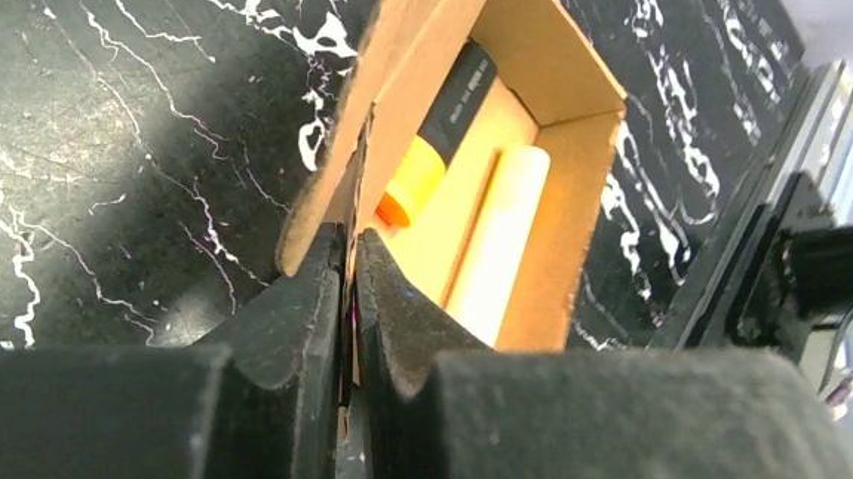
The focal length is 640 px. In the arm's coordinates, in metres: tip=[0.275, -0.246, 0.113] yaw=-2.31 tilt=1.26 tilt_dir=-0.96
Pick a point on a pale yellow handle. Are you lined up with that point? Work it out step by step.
Pale yellow handle: pixel (511, 200)
Going straight down, the gripper lands at: (195, 283)
Error right in the picture ≈ 0.139 m
Error up in the picture ≈ 0.046 m
Picture right, in the arm's axes = (cos(yaw), sin(yaw)) = (cos(-2.31), sin(-2.31)) = (-0.674, -0.739)
Picture up, in the arm's axes = (-sin(yaw), cos(yaw)) = (0.739, -0.674)
Move = error right × picture right + error up × picture up = 0.139 × (-0.674, -0.739) + 0.046 × (0.739, -0.674) = (-0.060, -0.134) m
Target = tip + move = (0.275, -0.246) + (-0.060, -0.134) = (0.215, -0.380) m
Distance to move = √((-0.060)² + (-0.134)²) = 0.147 m
Lined up (within 0.02 m)? 0.147 ≥ 0.02, so no
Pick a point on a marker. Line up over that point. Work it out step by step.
Marker: pixel (468, 82)
Going straight down, the gripper lands at: (195, 283)
Error right in the picture ≈ 0.116 m
Error up in the picture ≈ 0.099 m
Picture right, in the arm's axes = (cos(yaw), sin(yaw)) = (cos(-2.31), sin(-2.31)) = (-0.674, -0.739)
Picture up, in the arm's axes = (-sin(yaw), cos(yaw)) = (0.739, -0.674)
Move = error right × picture right + error up × picture up = 0.116 × (-0.674, -0.739) + 0.099 × (0.739, -0.674) = (-0.005, -0.152) m
Target = tip + move = (0.275, -0.246) + (-0.005, -0.152) = (0.270, -0.398) m
Distance to move = √((-0.005)² + (-0.152)²) = 0.152 m
Lined up before the move (within 0.02 m)? 0.152 ≥ 0.02, so no
